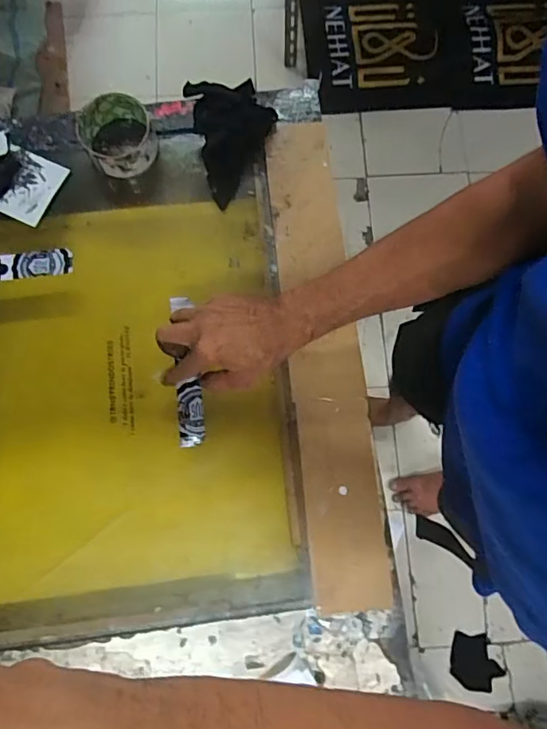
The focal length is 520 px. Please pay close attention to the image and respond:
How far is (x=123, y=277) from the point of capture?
59.8 cm

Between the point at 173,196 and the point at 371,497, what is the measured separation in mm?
410

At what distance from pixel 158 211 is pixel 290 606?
1.501 ft

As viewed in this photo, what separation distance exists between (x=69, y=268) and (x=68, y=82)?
46.06 inches

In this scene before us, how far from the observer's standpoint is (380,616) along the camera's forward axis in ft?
1.732

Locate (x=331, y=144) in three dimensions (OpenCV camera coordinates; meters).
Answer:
(0.159, -0.613, 1.379)

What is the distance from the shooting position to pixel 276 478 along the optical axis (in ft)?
1.945

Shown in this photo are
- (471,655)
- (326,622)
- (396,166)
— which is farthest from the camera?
(396,166)

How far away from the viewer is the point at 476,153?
1.407 meters

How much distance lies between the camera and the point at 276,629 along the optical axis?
527mm

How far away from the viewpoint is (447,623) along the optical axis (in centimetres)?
126.9

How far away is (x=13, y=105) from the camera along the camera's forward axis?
121.0 cm

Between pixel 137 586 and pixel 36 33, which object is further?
pixel 36 33

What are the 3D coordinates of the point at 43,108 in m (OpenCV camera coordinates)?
(-0.612, -0.684, 1.306)

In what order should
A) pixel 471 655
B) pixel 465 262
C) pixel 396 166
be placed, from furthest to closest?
pixel 396 166 → pixel 471 655 → pixel 465 262

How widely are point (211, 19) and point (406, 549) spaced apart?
154.7 cm

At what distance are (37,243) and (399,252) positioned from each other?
43.1 centimetres

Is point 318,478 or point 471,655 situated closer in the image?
point 318,478

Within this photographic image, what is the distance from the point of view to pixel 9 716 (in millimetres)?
200

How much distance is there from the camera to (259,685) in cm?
25.7

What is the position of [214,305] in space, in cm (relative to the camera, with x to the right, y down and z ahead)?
(-5.8, -6.0, 50.0)

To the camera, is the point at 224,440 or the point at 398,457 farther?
the point at 398,457

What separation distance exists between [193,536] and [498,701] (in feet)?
3.359
